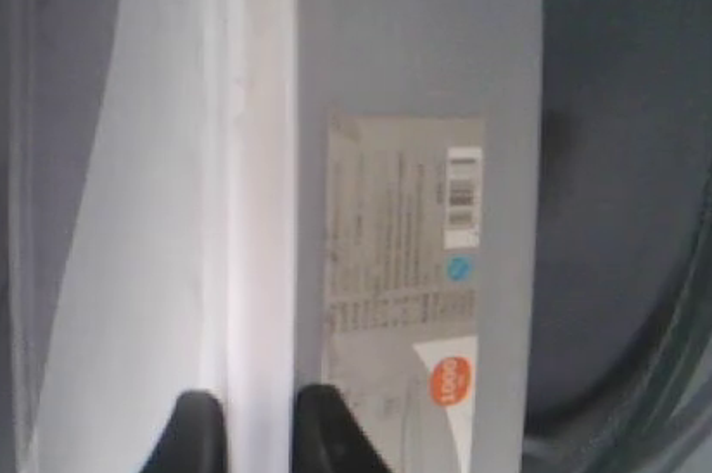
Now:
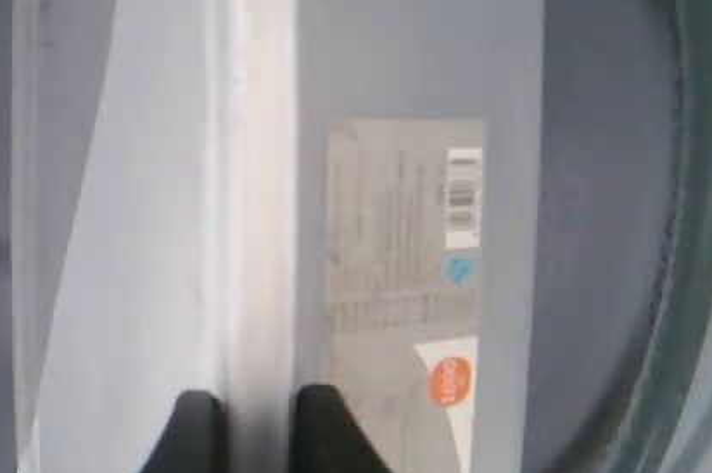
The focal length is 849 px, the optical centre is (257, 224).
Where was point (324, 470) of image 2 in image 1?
on the gripper
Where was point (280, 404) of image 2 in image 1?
moved
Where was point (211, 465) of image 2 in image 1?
on the gripper
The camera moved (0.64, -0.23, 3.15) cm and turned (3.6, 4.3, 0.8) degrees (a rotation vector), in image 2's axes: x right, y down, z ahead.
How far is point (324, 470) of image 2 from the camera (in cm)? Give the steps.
In image 1: it moves with the camera, so can't triangulate
Estimated depth ~ 9.0 cm
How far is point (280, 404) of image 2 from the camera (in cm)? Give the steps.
In image 1: it moved, so can't triangulate
Estimated depth ~ 10.8 cm
